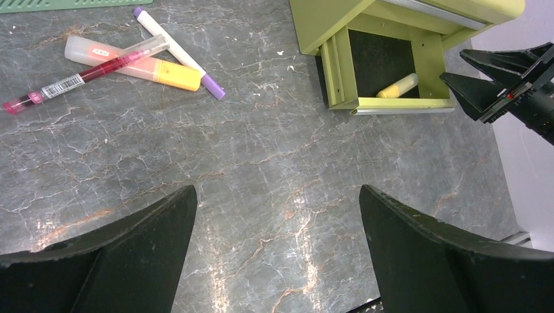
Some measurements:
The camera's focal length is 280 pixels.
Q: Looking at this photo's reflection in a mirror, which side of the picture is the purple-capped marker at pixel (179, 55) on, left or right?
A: right
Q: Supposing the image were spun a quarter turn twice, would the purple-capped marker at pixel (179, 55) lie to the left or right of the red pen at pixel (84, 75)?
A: left
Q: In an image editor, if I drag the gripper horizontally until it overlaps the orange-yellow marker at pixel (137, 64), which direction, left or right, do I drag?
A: left
